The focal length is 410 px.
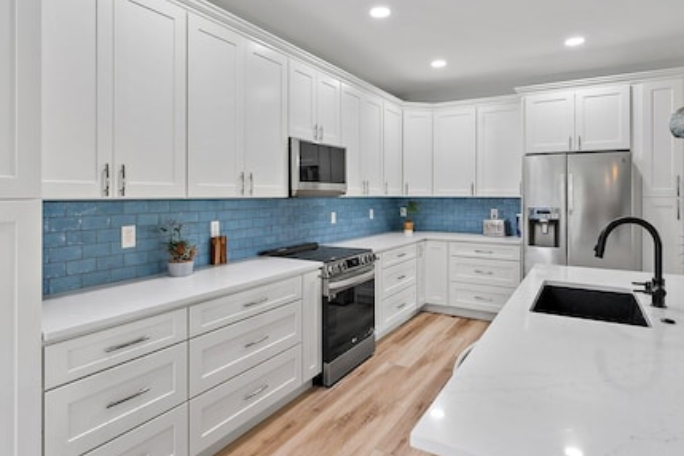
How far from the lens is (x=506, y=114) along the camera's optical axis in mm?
4379

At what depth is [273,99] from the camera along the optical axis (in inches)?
112

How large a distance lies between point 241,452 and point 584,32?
12.3 feet

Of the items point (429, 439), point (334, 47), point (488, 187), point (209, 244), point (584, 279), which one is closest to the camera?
point (429, 439)

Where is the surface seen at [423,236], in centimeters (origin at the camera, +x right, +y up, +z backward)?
(92, -8, -469)

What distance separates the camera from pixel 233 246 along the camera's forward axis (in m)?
2.99

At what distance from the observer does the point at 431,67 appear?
13.7 feet

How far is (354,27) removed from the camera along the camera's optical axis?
3105 mm

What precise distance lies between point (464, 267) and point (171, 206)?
3114mm

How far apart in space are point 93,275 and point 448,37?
3.04 m

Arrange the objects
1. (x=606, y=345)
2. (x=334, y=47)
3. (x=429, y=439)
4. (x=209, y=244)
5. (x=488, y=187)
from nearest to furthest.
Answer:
(x=429, y=439), (x=606, y=345), (x=209, y=244), (x=334, y=47), (x=488, y=187)

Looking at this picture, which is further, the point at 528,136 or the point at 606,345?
the point at 528,136

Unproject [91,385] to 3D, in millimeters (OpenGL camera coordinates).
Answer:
(-954, -591, -1657)

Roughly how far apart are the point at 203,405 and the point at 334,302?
111 cm

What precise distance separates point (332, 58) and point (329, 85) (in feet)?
2.06

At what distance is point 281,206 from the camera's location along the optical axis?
342 cm

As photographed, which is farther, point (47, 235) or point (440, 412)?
point (47, 235)

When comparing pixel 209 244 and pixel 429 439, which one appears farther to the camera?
pixel 209 244

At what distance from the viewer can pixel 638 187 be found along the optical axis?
3.63 meters

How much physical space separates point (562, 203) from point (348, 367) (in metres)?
2.44

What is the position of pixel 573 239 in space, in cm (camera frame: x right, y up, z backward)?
(211, -9, -376)

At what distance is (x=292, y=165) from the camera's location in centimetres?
302

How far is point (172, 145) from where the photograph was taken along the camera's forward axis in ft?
7.21
